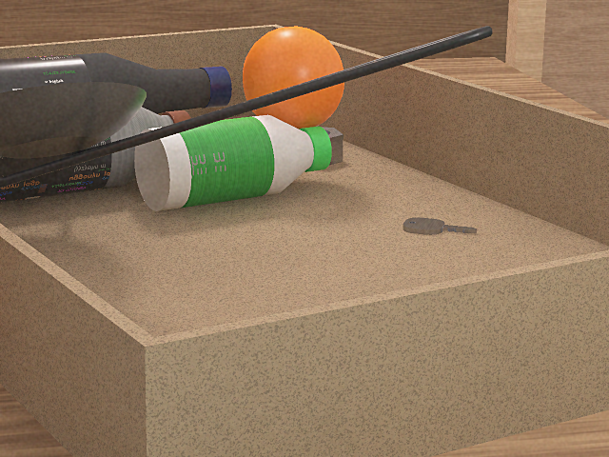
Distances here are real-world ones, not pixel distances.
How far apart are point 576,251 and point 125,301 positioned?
0.910 ft

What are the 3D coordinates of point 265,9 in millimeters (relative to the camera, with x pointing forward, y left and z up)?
(1451, 38, 212)

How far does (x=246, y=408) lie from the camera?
22.65 inches

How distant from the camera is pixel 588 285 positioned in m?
0.653

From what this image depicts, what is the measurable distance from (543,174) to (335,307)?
0.396m

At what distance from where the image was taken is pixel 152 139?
0.826 meters

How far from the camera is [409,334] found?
23.93 inches

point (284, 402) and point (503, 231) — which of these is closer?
point (284, 402)

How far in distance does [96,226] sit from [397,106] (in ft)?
0.869

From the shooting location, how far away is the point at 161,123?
1.013 metres

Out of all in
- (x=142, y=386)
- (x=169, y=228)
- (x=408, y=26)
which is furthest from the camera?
(x=408, y=26)

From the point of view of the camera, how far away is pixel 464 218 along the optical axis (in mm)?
958

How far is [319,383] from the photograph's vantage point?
59.0cm

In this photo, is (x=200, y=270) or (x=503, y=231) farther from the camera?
(x=503, y=231)

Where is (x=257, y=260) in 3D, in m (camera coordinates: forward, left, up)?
(0.870, 0.027, -0.019)

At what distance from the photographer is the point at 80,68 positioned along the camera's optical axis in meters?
1.029

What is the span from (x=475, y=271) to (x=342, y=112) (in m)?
0.322
